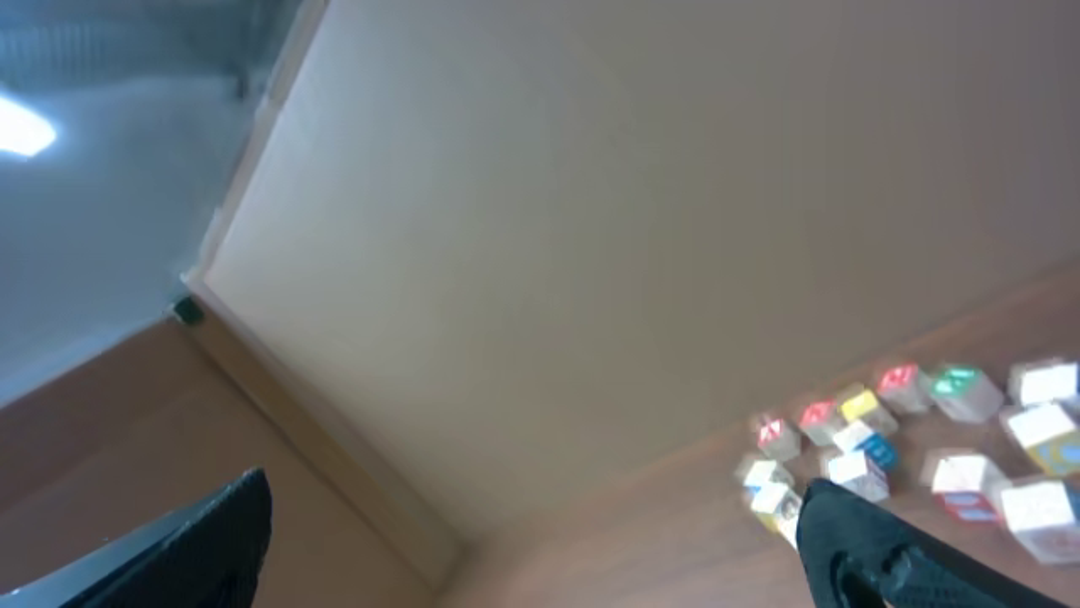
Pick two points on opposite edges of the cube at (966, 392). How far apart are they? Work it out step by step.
Actual size ≈ 4.0 cm
Edges: (946, 413), (984, 375)
Apparent size = sqrt((984 - 946)^2 + (413 - 375)^2) = 54 px
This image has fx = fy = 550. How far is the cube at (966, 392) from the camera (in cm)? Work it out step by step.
Distance from the camera = focal length * actual size / apparent size = 550 * 4.0 / 54 = 40.7 cm
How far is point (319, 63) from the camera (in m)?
0.751
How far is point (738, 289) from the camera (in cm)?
63.6
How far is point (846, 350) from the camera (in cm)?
61.1
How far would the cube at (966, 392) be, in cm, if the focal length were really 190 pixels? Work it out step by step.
Distance from the camera = focal length * actual size / apparent size = 190 * 4.0 / 54 = 14.1 cm
